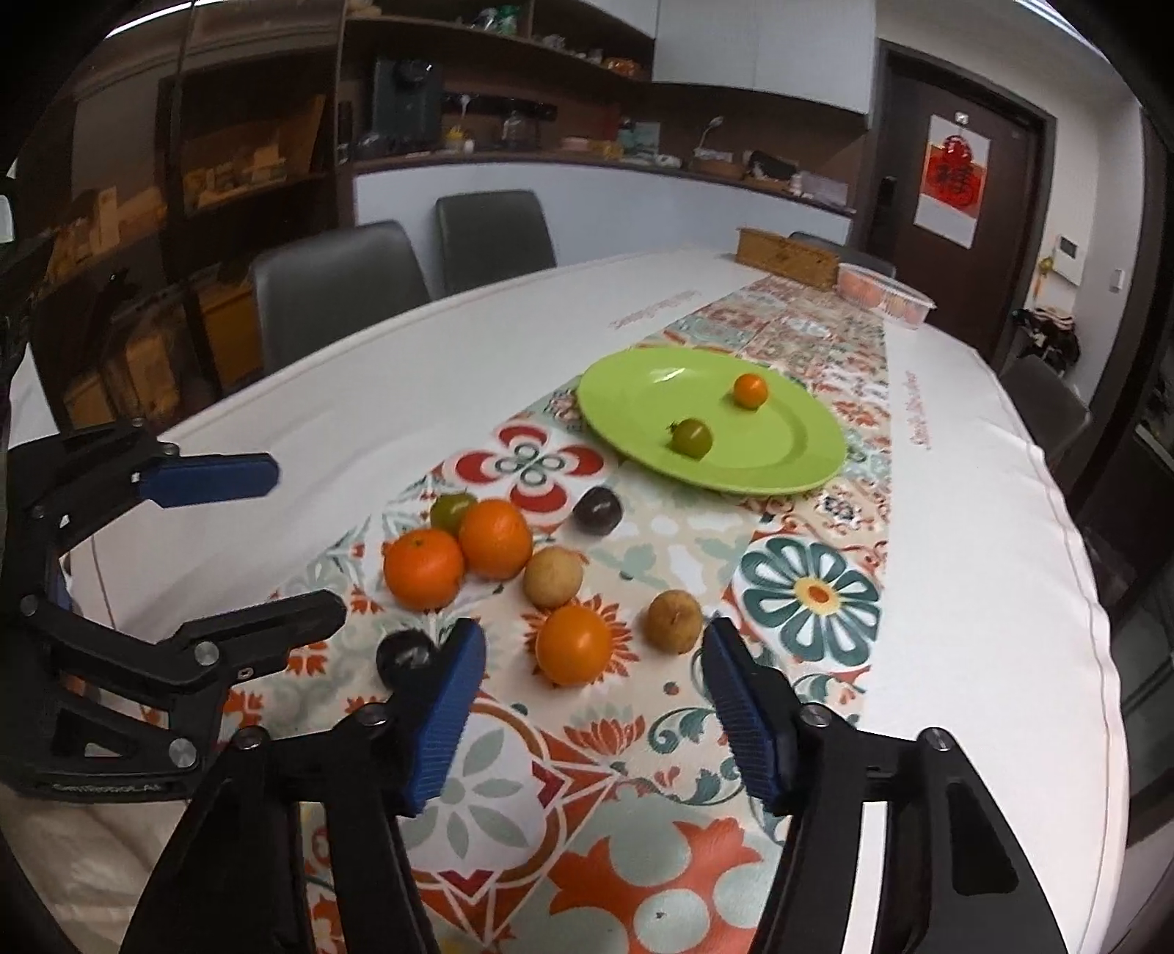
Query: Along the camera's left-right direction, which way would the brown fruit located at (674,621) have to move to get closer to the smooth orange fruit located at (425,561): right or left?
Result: Left
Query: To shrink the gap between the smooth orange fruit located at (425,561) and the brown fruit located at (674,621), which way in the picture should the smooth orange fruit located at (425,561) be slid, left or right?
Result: Right
